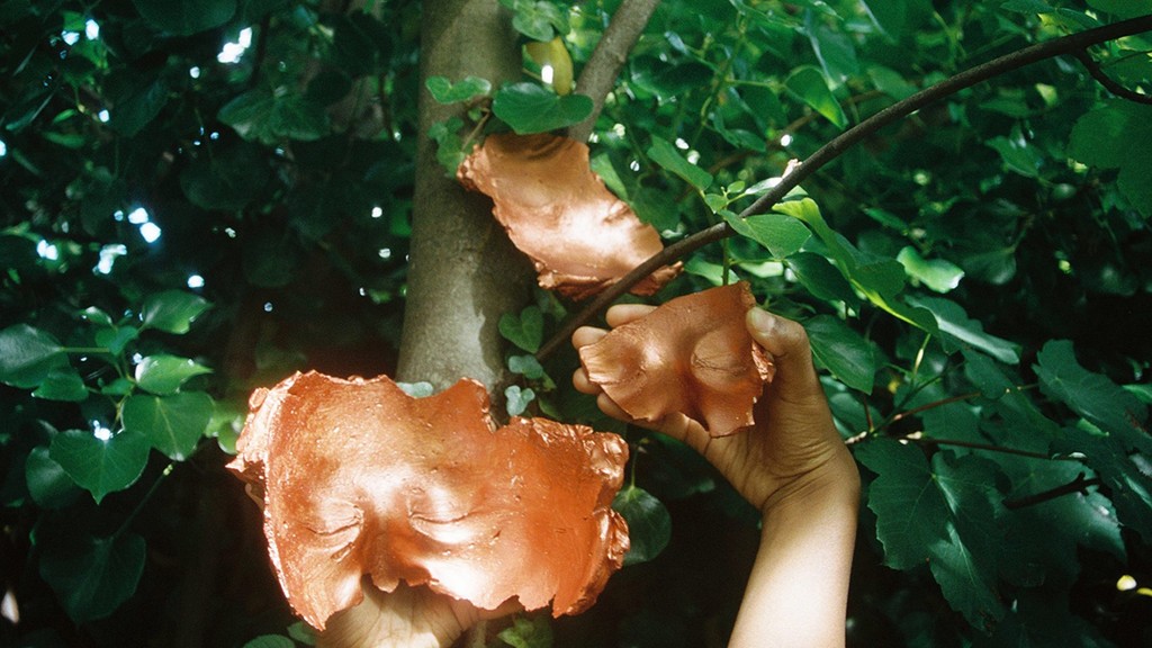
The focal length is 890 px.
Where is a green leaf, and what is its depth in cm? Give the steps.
Location: (939, 522)
Edges: (885, 440), (999, 617)
Size in the image = √((999 - 885)² + (617 - 440)²) = 211 px
Real size ≈ 12.3 cm
Distance from the camera = focal length · real size / size in the image = 890 · 12.3 / 211 = 51.9 cm
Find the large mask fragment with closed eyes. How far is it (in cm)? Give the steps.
Location: (429, 497)
Edges: (228, 466), (626, 528)
Size in the image = √((626 - 228)² + (528 - 466)²) = 403 px
Real size ≈ 21.3 cm
Distance from the camera = focal length · real size / size in the image = 890 · 21.3 / 403 = 47.0 cm
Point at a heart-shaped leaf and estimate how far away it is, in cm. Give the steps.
Location: (100, 459)
Edges: (48, 453), (145, 464)
Size in the image = √((145 - 48)² + (464 - 453)²) = 98 px
Real size ≈ 5.8 cm
Distance from the camera = focal length · real size / size in the image = 890 · 5.8 / 98 = 52.7 cm
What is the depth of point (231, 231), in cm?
74.9
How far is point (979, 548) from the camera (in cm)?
52.0
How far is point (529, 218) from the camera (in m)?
0.538
